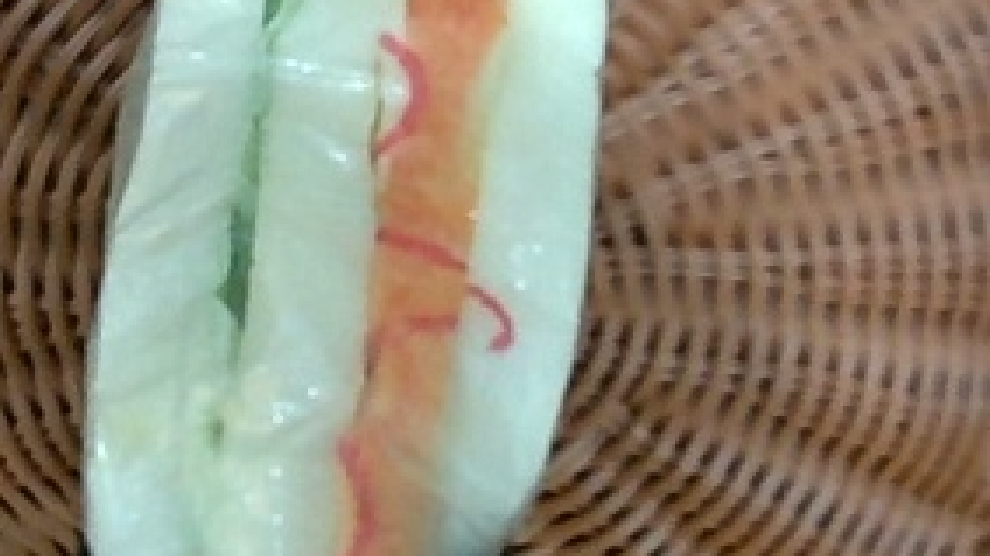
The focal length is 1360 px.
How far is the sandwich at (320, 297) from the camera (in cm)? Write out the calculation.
Real span ≈ 4.7 cm
Endpoints: (104, 276), (578, 323)
Span in pixels = √((578 − 104)² + (323 − 276)²) = 476 px
Depth = focal length × real span / span in pixels = 1360 × 4.7 / 476 = 13.4 cm
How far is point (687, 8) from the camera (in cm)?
21.5
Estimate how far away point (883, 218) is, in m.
0.219
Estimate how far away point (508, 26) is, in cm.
14.3
